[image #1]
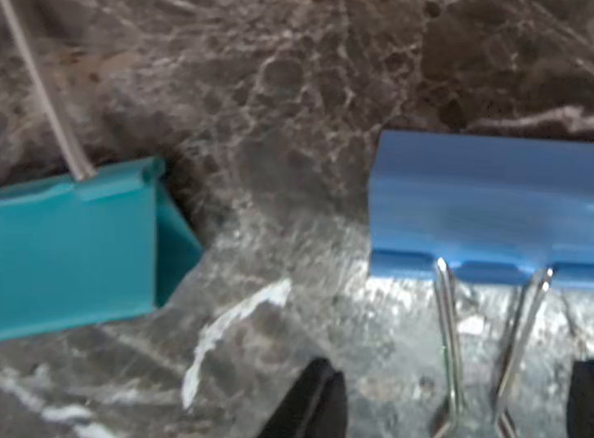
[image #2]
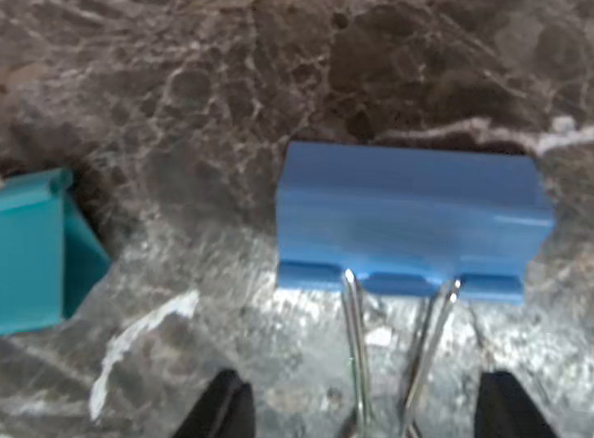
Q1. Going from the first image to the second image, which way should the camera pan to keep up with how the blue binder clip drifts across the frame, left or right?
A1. Left

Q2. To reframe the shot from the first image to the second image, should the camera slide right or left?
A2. Right

